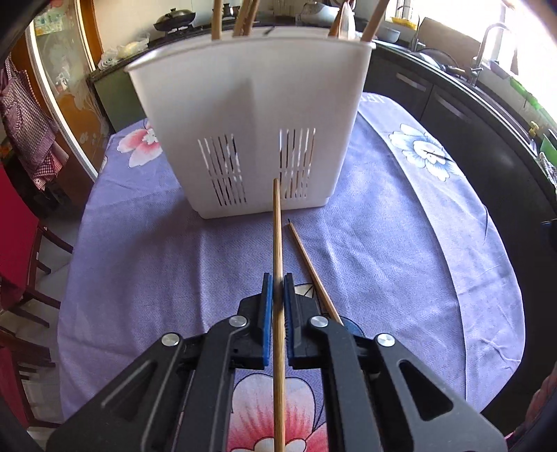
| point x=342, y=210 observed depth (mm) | 207 |
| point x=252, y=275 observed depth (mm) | 174 |
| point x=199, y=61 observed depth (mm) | 80 |
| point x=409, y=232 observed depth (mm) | 193 |
